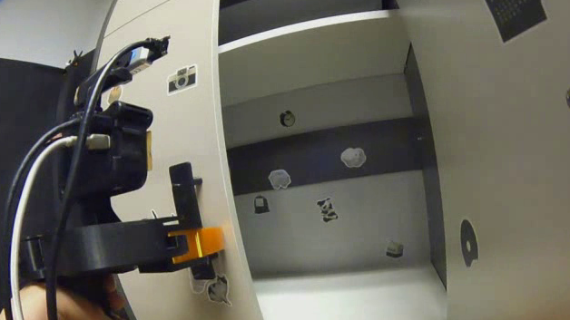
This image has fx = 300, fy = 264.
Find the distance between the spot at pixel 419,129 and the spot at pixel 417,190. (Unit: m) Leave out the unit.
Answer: 0.155
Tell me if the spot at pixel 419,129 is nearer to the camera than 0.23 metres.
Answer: no
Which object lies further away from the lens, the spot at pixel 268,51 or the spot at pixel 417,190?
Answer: spot at pixel 417,190
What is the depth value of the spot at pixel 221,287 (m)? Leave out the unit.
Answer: 0.329
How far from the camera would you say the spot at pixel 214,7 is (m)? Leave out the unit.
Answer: 0.360
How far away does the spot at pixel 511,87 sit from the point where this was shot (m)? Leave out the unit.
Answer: 0.096
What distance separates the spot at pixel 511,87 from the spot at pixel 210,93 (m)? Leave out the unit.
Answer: 0.315
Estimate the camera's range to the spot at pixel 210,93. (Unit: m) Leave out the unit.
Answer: 0.342
